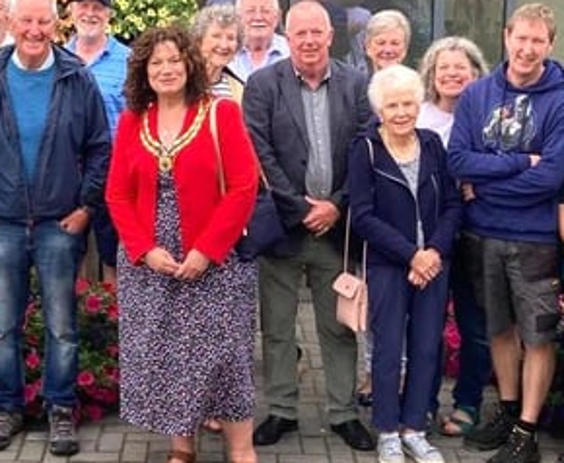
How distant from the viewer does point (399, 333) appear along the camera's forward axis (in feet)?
18.2

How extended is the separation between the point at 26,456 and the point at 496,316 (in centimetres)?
215

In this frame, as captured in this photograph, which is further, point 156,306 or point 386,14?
point 386,14

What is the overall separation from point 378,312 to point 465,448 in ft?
2.69

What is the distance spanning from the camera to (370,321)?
5.59 metres

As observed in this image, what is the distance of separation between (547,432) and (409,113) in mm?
1746

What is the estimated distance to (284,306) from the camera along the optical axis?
5.81 m

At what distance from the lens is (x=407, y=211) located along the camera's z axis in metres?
5.44

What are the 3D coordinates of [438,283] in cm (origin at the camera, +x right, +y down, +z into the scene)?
(67, 22, 553)

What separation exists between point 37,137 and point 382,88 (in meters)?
1.48

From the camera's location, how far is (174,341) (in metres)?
5.11

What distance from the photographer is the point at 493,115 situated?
5437 millimetres

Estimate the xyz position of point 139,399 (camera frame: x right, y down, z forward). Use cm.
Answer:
(-58, 69, 520)

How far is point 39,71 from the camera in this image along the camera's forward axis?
5.47 m

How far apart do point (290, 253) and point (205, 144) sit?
895 millimetres

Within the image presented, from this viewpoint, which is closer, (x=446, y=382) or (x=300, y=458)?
(x=300, y=458)

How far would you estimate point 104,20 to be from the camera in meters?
6.18

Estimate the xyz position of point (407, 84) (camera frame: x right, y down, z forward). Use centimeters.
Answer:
(52, -61, 533)

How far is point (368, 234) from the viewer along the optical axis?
214 inches

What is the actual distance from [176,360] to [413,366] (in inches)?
44.0

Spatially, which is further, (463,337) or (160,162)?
(463,337)
